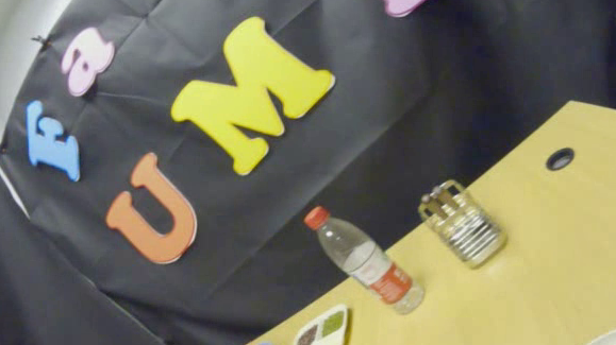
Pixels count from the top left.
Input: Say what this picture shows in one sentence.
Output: A tilted view of a light wooden table holding a clear plastic bottle with a red cap, a container with metallic stripes and a partly visible white dish, in front of a black cloth decorated with colourful letters.
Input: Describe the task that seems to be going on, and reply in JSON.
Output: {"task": "unclear", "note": "no object is visibly being handled; the camera is viewing items on a table"}
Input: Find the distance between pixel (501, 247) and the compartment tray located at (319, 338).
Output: About 396 millimetres
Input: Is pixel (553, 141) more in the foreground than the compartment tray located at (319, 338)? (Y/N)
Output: Y
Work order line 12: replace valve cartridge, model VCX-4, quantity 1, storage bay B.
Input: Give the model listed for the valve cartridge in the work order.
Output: VCX-4
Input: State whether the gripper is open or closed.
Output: Can't tell; no gripper is visible
